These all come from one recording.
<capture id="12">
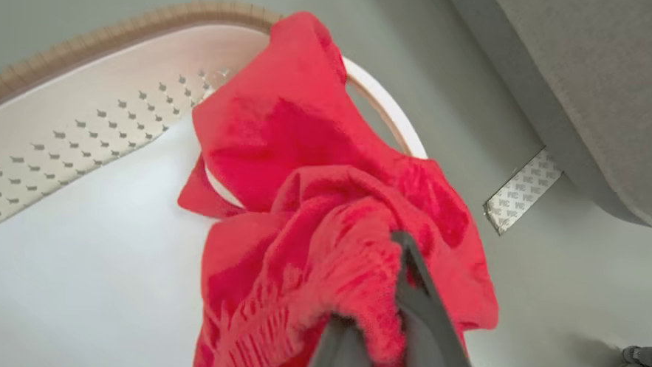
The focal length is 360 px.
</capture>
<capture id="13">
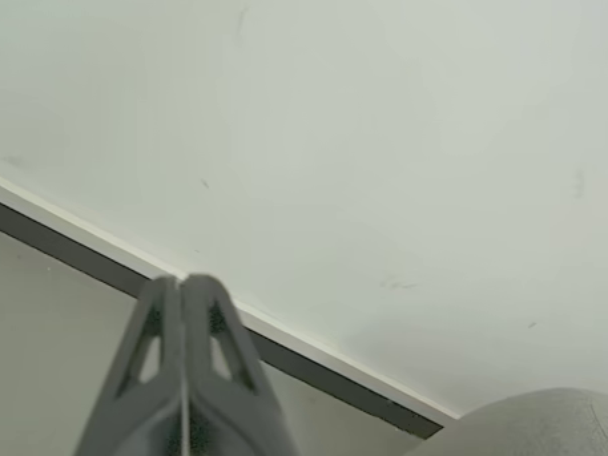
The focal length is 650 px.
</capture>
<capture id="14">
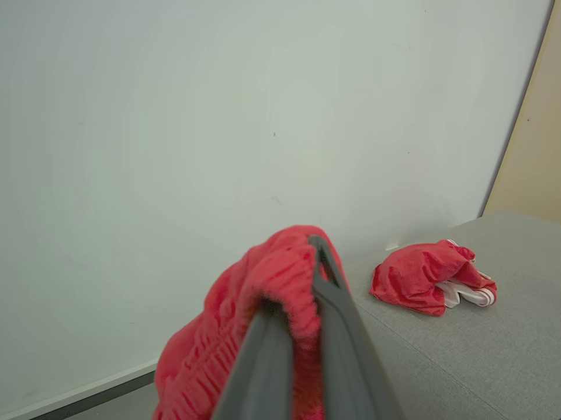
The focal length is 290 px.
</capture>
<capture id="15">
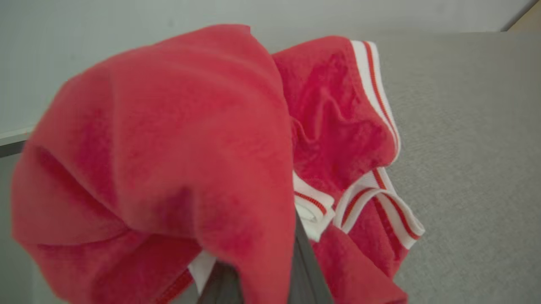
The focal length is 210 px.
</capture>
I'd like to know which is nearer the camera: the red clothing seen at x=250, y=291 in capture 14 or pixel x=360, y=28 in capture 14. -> the red clothing seen at x=250, y=291 in capture 14
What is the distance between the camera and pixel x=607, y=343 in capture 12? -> 385 millimetres
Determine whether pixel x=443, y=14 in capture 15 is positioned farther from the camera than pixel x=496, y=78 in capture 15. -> yes
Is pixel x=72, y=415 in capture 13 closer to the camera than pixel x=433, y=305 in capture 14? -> no
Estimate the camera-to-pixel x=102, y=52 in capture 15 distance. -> 346 millimetres
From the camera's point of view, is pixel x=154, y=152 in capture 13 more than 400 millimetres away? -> yes
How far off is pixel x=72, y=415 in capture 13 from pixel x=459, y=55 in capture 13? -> 542 millimetres
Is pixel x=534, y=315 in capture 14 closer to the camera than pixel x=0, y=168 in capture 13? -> yes
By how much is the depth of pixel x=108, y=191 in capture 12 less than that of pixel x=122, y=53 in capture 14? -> 192 millimetres
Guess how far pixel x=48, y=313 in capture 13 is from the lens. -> 718 millimetres
